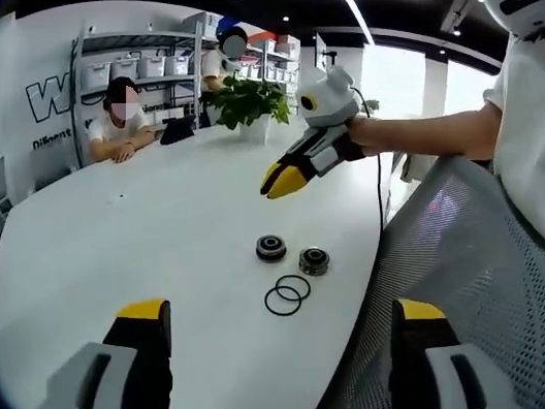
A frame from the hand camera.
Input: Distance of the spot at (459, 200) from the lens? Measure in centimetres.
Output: 20 cm
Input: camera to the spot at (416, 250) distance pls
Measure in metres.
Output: 0.24 m
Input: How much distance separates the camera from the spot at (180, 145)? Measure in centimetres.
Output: 95 cm
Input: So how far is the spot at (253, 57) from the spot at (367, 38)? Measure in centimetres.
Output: 276 cm
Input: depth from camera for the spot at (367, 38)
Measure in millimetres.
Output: 3605 mm
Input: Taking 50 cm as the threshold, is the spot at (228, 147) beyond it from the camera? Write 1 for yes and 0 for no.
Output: 1
